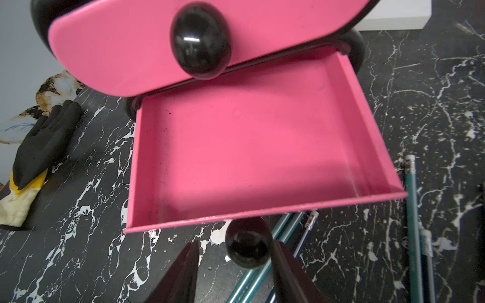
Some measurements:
what in-plane offset gets the end effector aligned with the pulled-out pink drawer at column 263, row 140 in the wrist cam view -> 21 millimeters to the right, 35 millimeters up
Advance the TCP 10 millimeters along its approach direction: would it remain short of the round black knob at column 199, row 30? Return a boolean. -> True
alignment move for the round black knob at column 199, row 30? -> 17 millimeters to the left, 100 millimeters up
